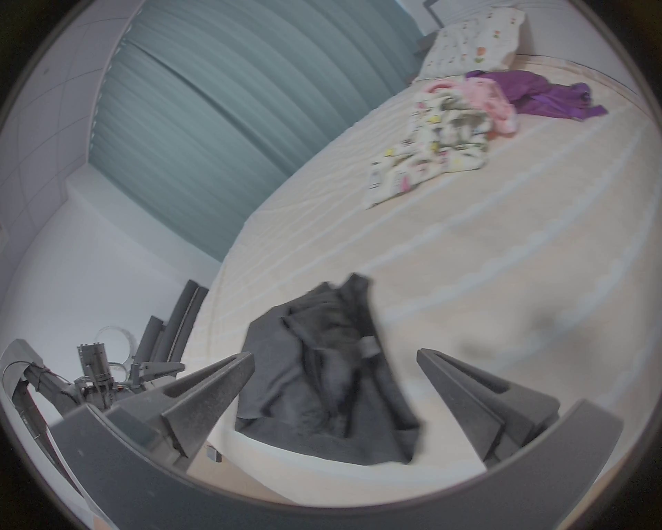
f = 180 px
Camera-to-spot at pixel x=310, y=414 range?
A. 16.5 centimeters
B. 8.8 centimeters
A.
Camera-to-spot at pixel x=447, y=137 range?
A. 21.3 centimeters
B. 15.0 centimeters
A.
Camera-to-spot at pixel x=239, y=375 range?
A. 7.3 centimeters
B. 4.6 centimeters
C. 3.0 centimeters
A.
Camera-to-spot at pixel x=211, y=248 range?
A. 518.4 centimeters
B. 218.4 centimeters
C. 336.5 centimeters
B.
